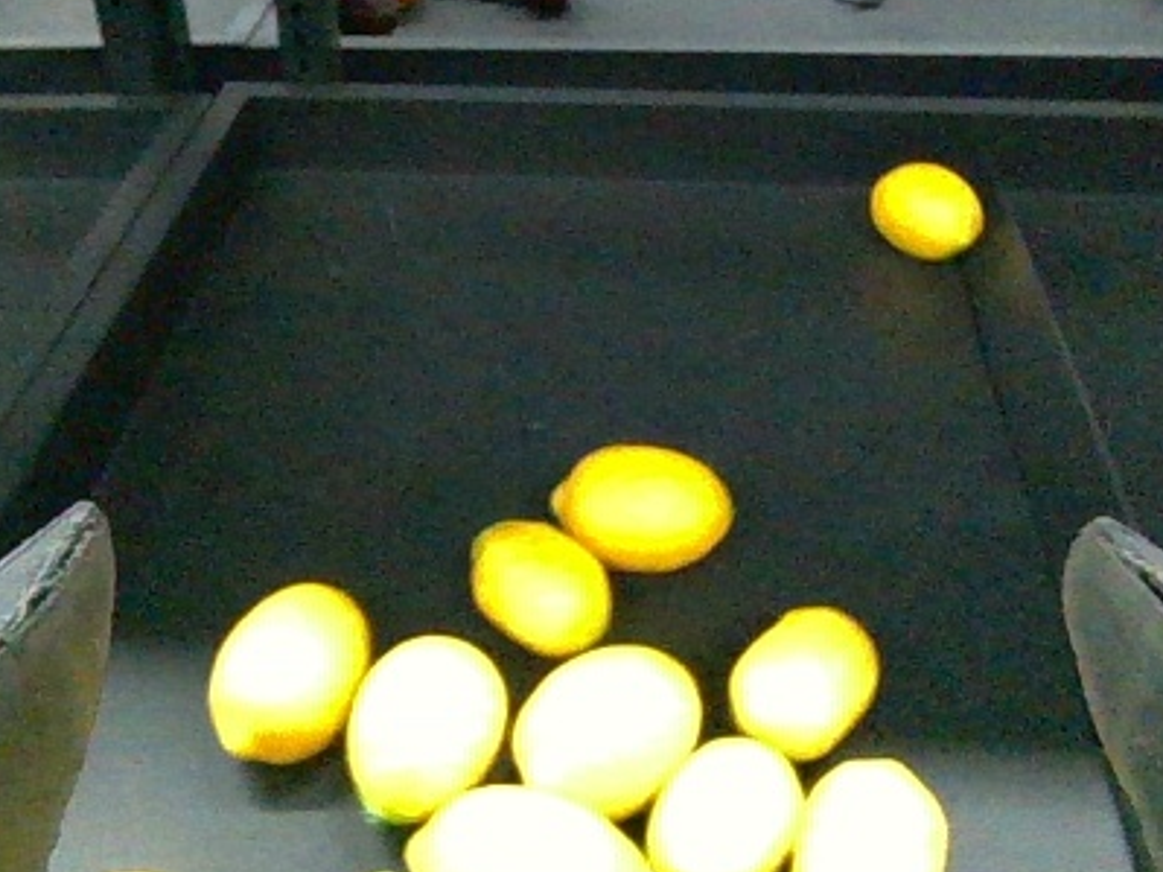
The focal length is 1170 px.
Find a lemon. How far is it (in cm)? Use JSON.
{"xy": [928, 205], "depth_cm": 83.5}
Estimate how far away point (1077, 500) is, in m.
0.600
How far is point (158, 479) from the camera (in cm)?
68.5
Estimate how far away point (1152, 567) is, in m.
0.090
